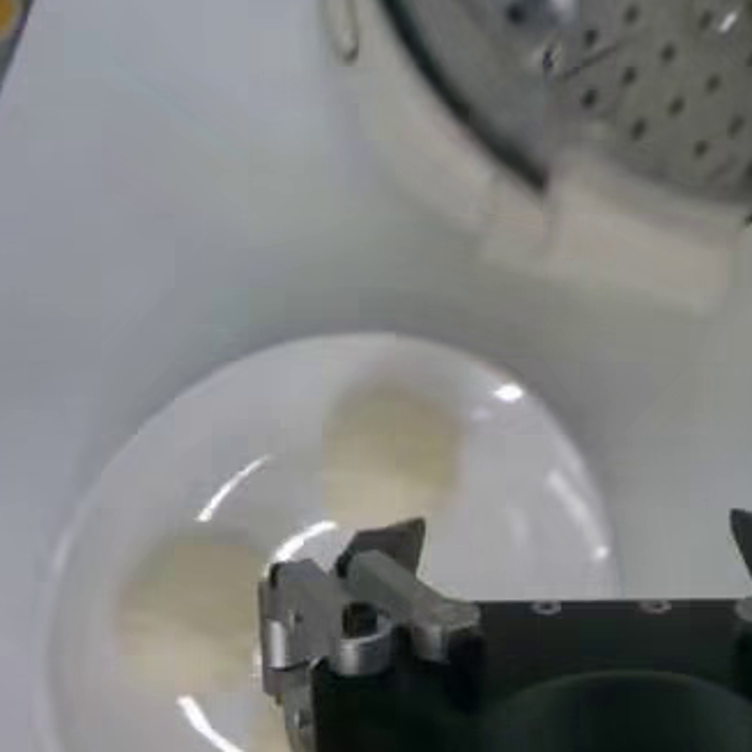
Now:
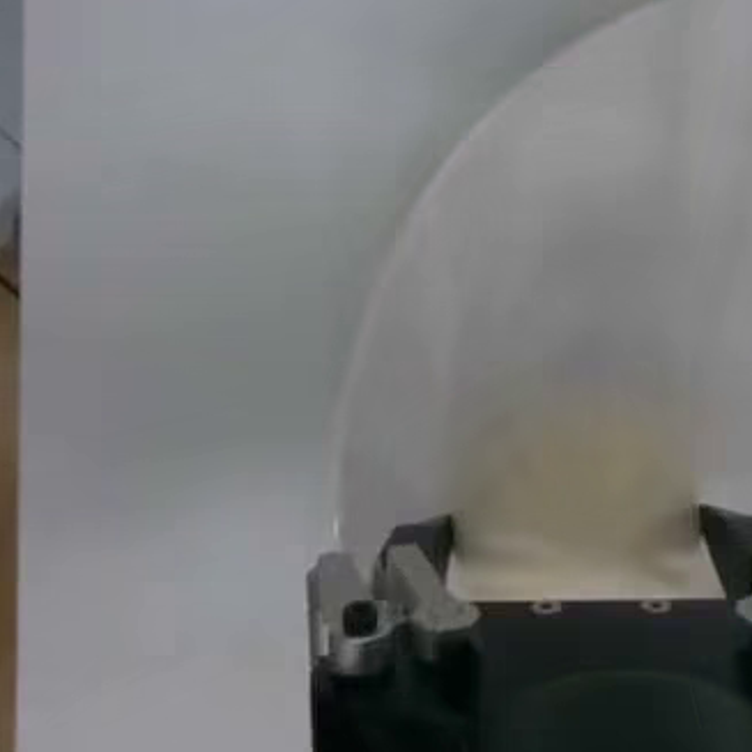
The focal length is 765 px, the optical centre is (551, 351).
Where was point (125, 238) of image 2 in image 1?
out of view
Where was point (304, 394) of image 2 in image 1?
[50, 498]
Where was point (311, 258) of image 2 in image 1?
[80, 418]
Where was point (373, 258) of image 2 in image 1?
[120, 426]
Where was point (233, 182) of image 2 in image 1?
[43, 364]
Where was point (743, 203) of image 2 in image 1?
[358, 439]
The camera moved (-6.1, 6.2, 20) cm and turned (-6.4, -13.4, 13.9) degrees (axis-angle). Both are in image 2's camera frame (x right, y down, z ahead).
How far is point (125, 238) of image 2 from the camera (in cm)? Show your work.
Same point in image 1: out of view, so can't triangulate
Depth by eye ≈ 22.4 cm
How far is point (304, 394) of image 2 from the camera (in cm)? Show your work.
Same point in image 1: (50, 498)
Lens distortion: small
Corrected for the turn = (50, 498) rotated by (6.4, 13.4, -13.9) degrees = (313, 482)
Disparity in y = 482 - 394 = 88 px
Pixels from centre = 482 - 351 = 131 px
Depth = (focal length × move down - pixels from centre × move ahead) / disparity = (765 × 6.2 - 131 × 20) / 88 = (4743 - 2620) / 88 = 2123 / 88 = 24.1 cm
